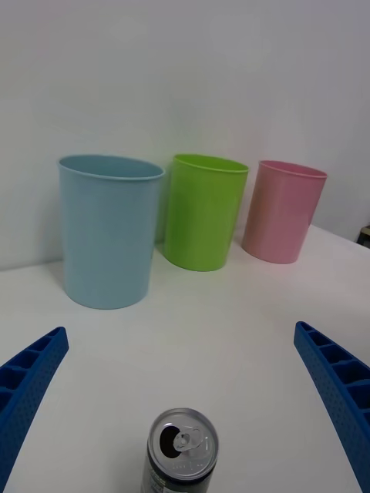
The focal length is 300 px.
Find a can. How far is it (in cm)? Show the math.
Pixel: (181, 454)
Opposite edges: (147, 448), (216, 457)
Size in the image = √((216 - 147)² + (457 - 448)²) = 70 px
Actual size ≈ 5.0 cm
Depth = focal length × actual size / size in the image = 300 × 5.0 / 70 = 21.4 cm
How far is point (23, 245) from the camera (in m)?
0.568
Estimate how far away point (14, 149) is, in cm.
49.9
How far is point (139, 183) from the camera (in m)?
0.421
